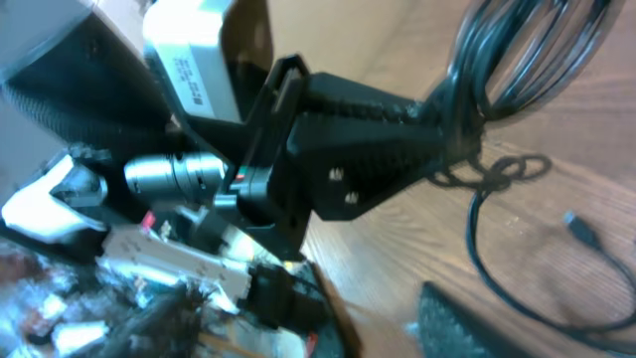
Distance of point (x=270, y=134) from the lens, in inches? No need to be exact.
6
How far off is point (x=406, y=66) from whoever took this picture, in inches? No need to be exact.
32
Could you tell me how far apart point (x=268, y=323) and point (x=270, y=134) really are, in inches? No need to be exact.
15
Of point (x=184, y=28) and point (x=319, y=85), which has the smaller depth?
point (x=184, y=28)
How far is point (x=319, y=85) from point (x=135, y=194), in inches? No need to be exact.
6
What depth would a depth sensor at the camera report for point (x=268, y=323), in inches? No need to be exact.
18
